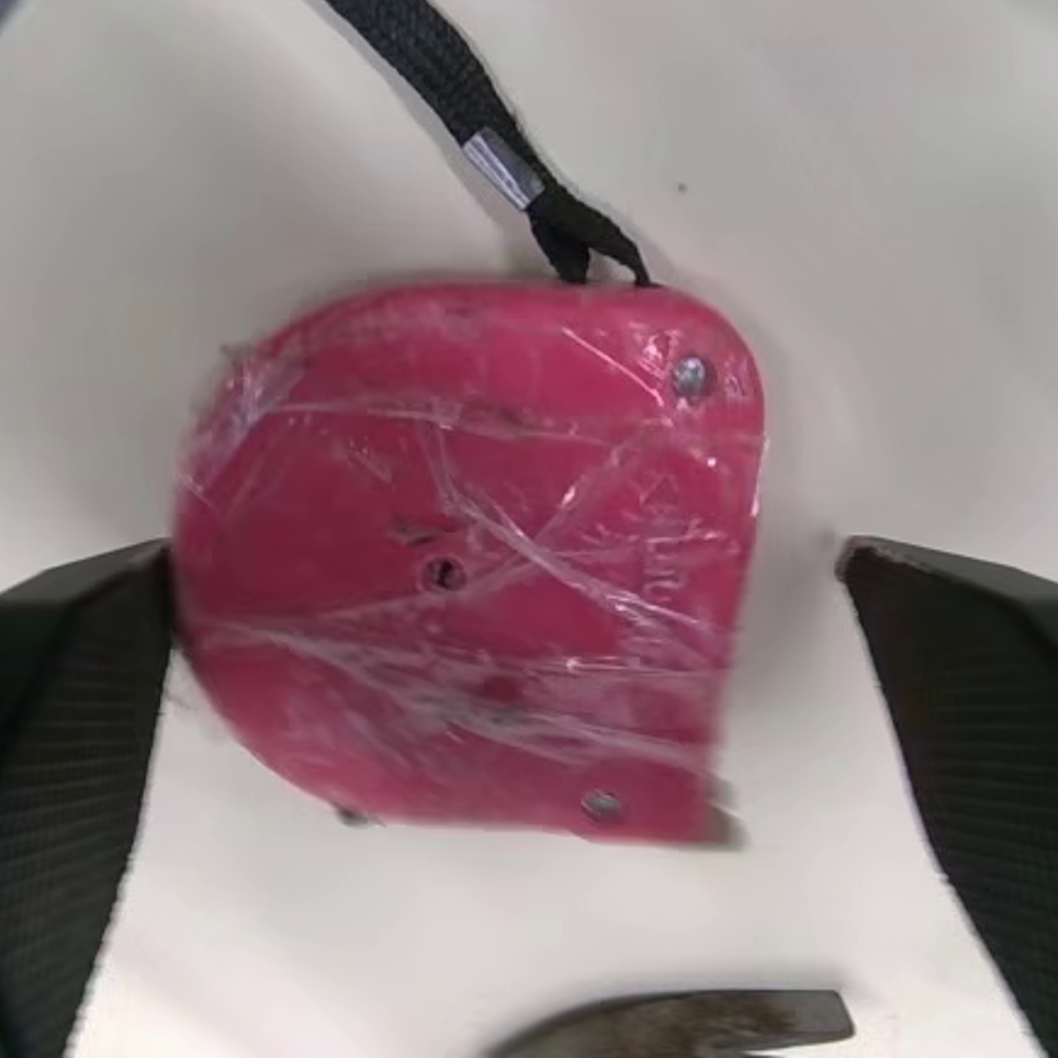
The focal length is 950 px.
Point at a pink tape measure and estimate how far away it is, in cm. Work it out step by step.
Position in the image: (470, 563)
Edges: (173, 523), (747, 575)
Apparent size = sqrt((747 - 173)**2 + (575 - 523)**2) = 576 px
Physical size ~ 5.4 cm
Depth = focal length * physical size / apparent size = 950 * 5.4 / 576 = 8.9 cm
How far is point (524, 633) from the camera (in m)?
0.088
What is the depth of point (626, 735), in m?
0.092
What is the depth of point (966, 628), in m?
0.078
